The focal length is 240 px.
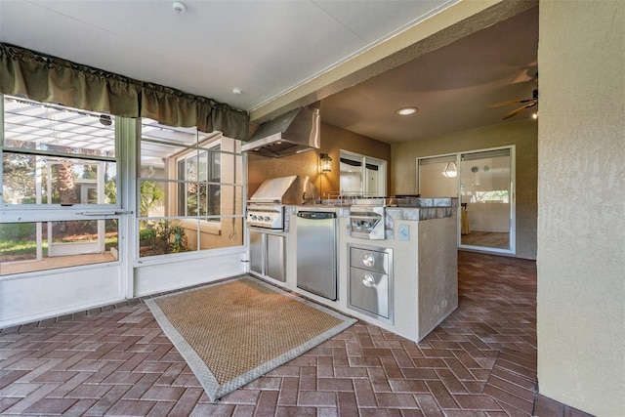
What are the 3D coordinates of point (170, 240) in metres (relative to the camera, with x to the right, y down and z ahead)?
(-1.81, 0.41, 3.07)

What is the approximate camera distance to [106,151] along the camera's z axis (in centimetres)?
263

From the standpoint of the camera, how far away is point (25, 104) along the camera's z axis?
2236 millimetres

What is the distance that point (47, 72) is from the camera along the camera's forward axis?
7.02 ft

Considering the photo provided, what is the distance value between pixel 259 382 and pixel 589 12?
2598 millimetres

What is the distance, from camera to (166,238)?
120 inches

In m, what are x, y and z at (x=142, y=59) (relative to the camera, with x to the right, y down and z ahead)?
(-1.57, -1.38, 2.23)

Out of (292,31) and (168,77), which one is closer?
(292,31)

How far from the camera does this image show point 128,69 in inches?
94.6

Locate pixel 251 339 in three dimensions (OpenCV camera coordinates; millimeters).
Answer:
(-477, 1022, 1887)

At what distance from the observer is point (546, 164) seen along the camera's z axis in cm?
131

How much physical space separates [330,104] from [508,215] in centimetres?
443

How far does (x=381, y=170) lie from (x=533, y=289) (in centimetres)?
367

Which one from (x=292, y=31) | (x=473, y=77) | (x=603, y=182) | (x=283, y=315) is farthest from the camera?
(x=473, y=77)

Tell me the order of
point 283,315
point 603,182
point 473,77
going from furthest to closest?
point 473,77 > point 283,315 > point 603,182

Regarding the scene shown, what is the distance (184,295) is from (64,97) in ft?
7.35

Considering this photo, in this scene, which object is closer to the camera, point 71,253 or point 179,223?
point 71,253

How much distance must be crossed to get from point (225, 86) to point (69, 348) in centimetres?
276

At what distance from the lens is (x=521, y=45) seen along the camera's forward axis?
2.17m

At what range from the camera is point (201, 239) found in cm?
329

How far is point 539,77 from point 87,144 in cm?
379

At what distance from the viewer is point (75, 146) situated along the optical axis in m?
2.47

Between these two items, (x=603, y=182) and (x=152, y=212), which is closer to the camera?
(x=603, y=182)
